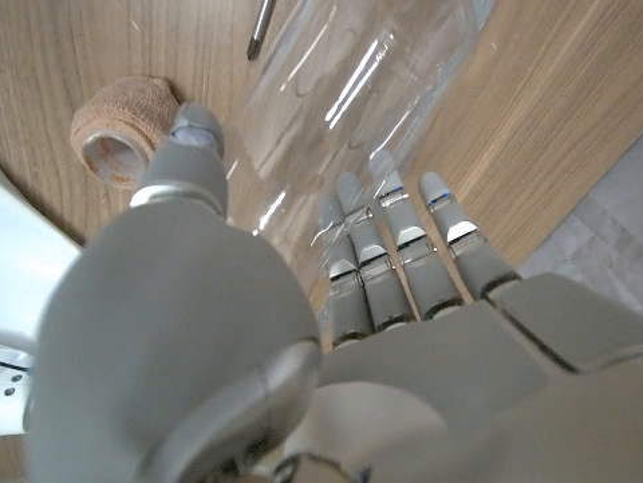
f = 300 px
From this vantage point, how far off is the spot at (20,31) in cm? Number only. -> 24.2
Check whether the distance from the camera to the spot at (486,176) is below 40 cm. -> yes
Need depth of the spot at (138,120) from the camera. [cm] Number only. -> 21.7
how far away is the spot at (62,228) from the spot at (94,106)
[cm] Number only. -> 17.0
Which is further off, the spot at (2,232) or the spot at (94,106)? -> spot at (2,232)
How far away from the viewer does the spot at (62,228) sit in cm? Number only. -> 32.7
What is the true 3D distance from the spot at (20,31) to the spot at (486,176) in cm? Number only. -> 41.9
